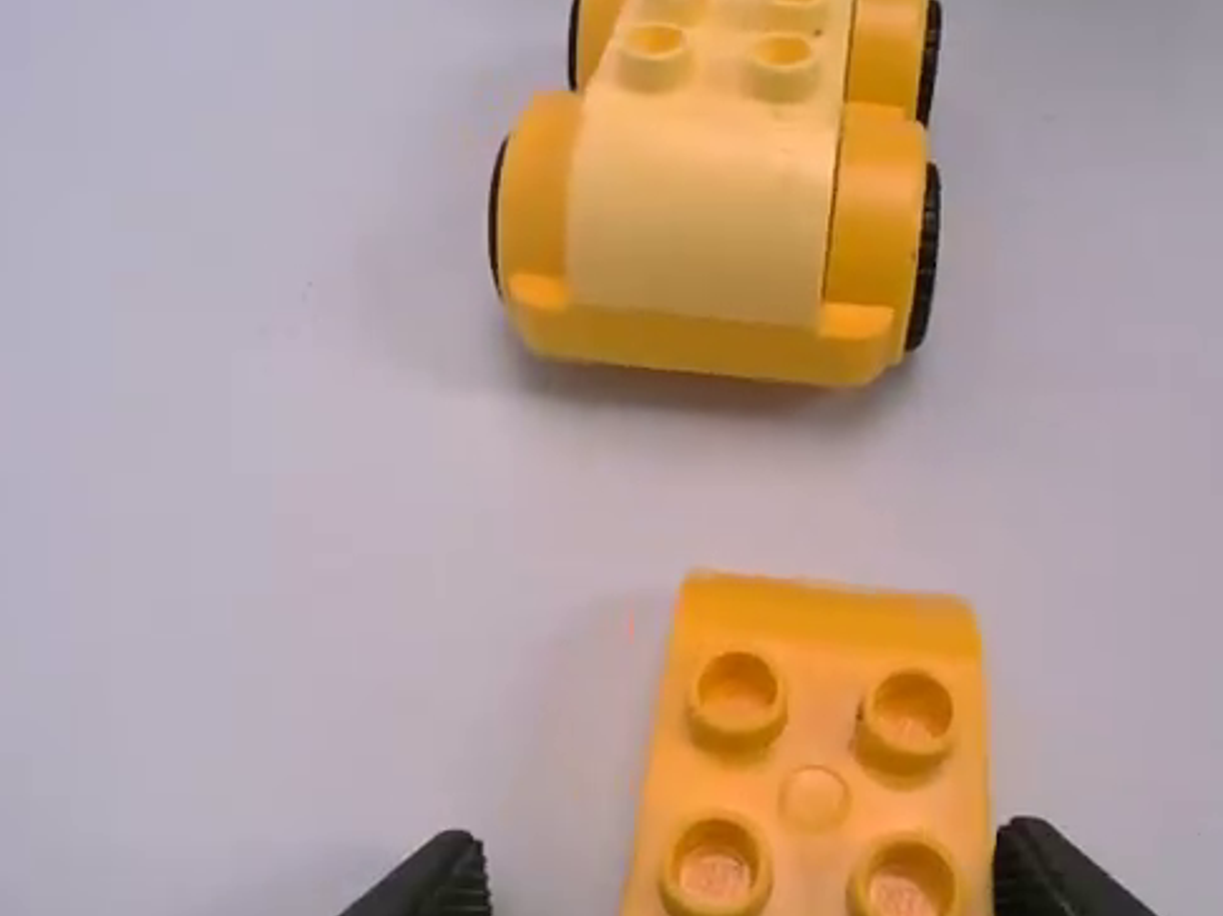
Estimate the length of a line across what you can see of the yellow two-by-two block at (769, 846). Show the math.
Real size ~ 3.1 cm
Endpoints: (635, 846), (990, 846)
Size in pixels = 990 - 635 = 355 px
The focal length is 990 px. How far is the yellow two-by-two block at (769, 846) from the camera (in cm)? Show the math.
Depth = focal length * real size / size in pixels = 990 * 3.1 / 355 = 8.6 cm
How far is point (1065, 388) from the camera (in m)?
0.148
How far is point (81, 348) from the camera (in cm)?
14.7
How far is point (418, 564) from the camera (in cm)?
12.6
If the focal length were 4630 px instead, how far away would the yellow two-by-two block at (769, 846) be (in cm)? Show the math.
Depth = focal length * real size / size in pixels = 4630 * 3.1 / 355 = 40.4 cm
